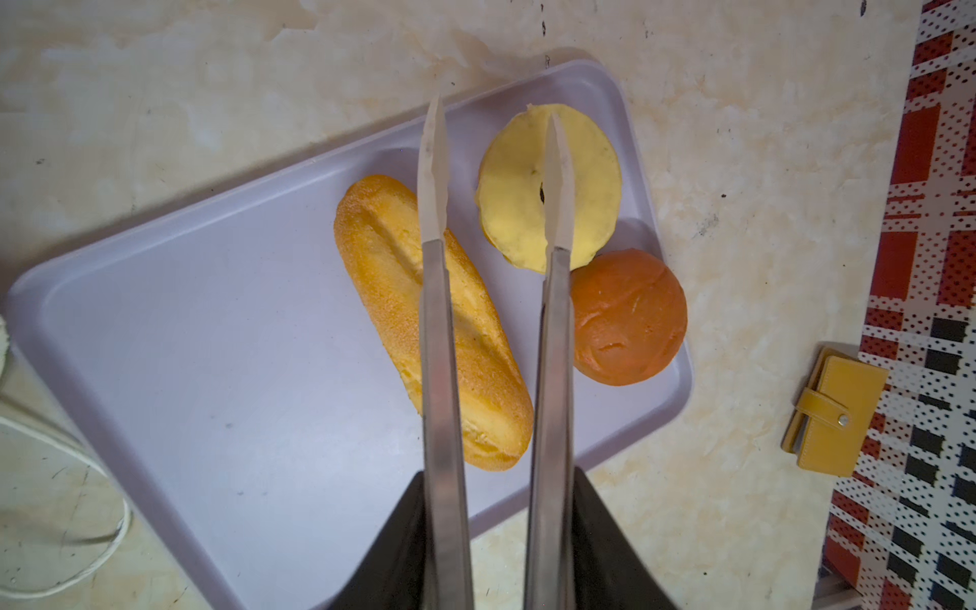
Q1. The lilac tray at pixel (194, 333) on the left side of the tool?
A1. yes

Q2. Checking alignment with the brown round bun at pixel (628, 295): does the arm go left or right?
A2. right

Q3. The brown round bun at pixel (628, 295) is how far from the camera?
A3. approx. 9 in

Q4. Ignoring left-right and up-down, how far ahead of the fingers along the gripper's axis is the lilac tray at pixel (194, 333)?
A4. approx. 5 in

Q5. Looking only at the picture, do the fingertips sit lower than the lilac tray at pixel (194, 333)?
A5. yes

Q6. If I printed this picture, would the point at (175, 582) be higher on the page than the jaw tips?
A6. no

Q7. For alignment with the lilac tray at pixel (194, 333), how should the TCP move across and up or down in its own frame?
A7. 7 in to the left, 1 in down

